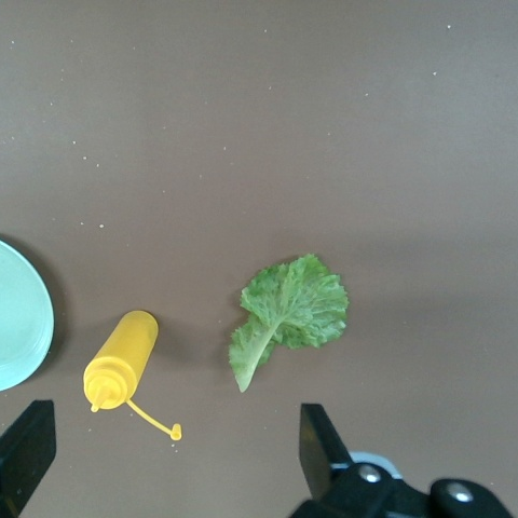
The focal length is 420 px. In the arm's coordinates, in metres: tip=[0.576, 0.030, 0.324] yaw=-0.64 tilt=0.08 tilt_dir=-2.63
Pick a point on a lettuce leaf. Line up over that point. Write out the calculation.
Lettuce leaf: pixel (296, 301)
Spot straight below the gripper: (205, 260)
Gap right in the picture ~ 0.103 m
Gap up in the picture ~ -0.046 m
Picture right, in the arm's axes = (cos(yaw), sin(yaw)) = (cos(-0.64), sin(-0.64)) = (0.802, -0.597)
Picture up, in the arm's axes = (-sin(yaw), cos(yaw)) = (0.597, 0.802)
Move = gap right * picture right + gap up * picture up = 0.103 * (0.802, -0.597) + (-0.046) * (0.597, 0.802) = (0.055, -0.098) m
New position = tip + move = (0.576, 0.030) + (0.055, -0.098) = (0.631, -0.068) m
Length of the move = sqrt(0.055**2 + (-0.098)**2) = 0.112 m
Already lined up (within 0.02 m)? 0.112 >= 0.02, so no
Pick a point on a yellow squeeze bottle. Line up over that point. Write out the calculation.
Yellow squeeze bottle: pixel (113, 372)
Spot straight below the gripper: (205, 260)
Gap right in the picture ~ -0.074 m
Gap up in the picture ~ -0.069 m
Picture right, in the arm's axes = (cos(yaw), sin(yaw)) = (cos(-0.64), sin(-0.64)) = (0.802, -0.597)
Picture up, in the arm's axes = (-sin(yaw), cos(yaw)) = (0.597, 0.802)
Move = gap right * picture right + gap up * picture up = -0.074 * (0.802, -0.597) + (-0.069) * (0.597, 0.802) = (-0.101, -0.011) m
New position = tip + move = (0.576, 0.030) + (-0.101, -0.011) = (0.475, 0.019) m
Length of the move = sqrt((-0.101)**2 + (-0.011)**2) = 0.102 m
Already lined up (within 0.02 m)? 0.102 >= 0.02, so no
